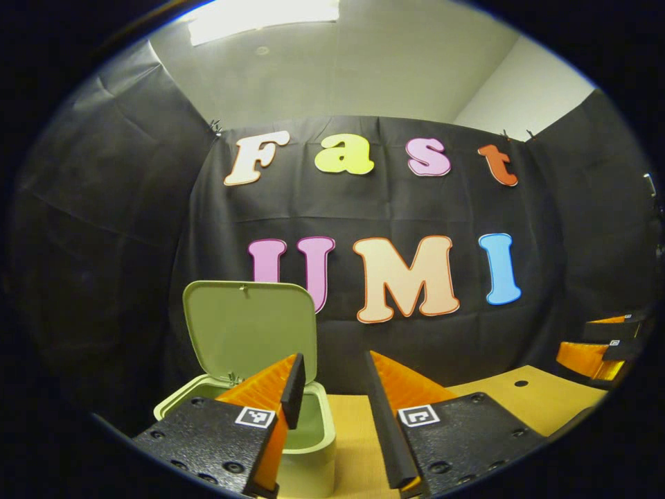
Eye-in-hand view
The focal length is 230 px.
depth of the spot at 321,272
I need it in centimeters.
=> 69.1 centimeters.
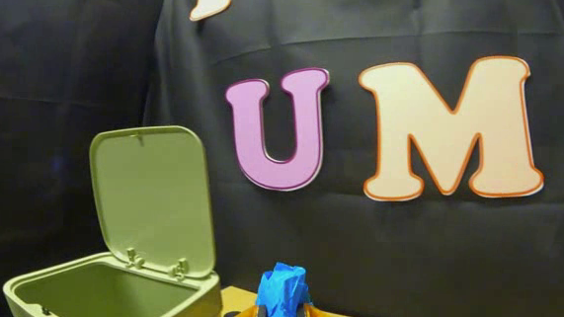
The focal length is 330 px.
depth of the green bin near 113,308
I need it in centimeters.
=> 36.7 centimeters.
